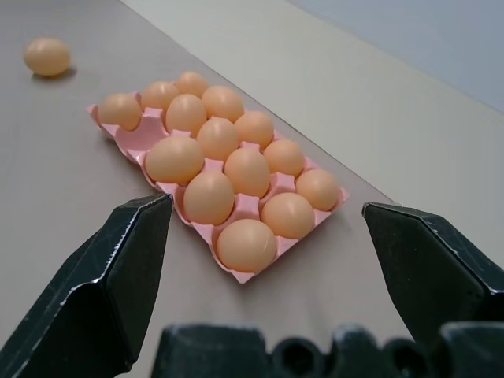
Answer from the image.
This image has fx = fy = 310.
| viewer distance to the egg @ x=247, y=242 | 20.8 cm |
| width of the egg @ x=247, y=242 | 4.1 cm |
